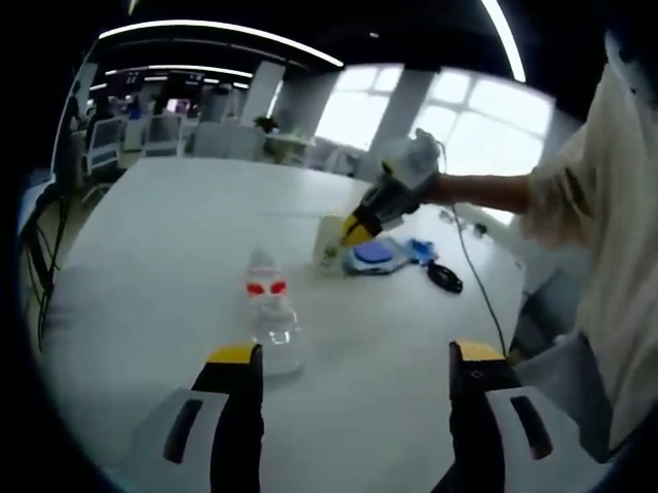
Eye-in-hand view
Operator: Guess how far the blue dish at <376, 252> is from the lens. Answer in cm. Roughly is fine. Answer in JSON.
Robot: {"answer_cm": 49}
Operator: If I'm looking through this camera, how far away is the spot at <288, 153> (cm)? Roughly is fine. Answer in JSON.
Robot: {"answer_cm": 305}
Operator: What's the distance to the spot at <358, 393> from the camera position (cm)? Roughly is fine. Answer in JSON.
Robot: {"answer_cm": 20}
